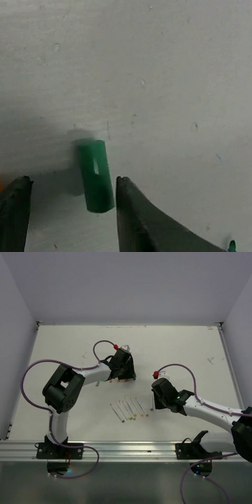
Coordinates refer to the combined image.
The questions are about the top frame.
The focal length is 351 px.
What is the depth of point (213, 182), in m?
0.199
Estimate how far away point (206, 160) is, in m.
0.192
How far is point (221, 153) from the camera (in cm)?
19.6
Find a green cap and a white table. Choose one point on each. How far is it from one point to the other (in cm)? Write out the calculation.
Green cap: pixel (93, 177), depth ~ 15.4 cm
White table: pixel (163, 16), depth ~ 16.0 cm
Offset in the image plane ~ 8.0 cm
Depth offset = 16.0 - 15.4 = 0.6 cm
Straight-line distance = sqrt(offset in the image plane**2 + depth offset**2) = sqrt(8.0**2 + 0.6**2) = 8.0 cm
